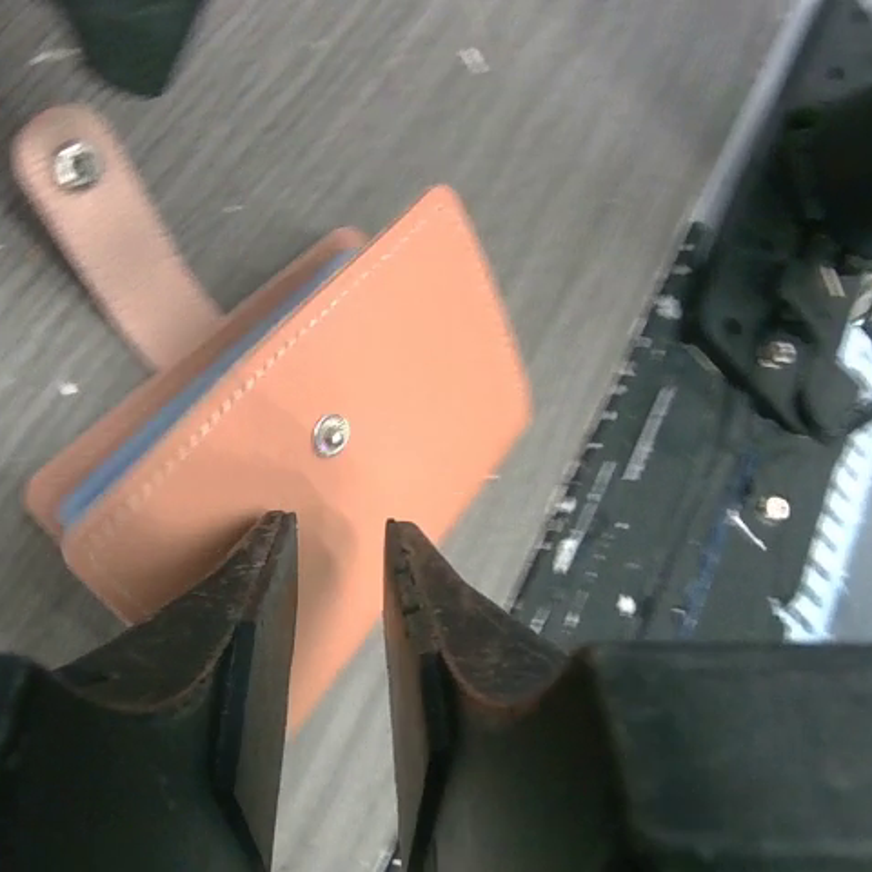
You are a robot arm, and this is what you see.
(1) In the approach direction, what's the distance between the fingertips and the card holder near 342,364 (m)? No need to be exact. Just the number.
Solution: 0.03
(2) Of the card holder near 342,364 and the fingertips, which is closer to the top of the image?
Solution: the card holder near 342,364
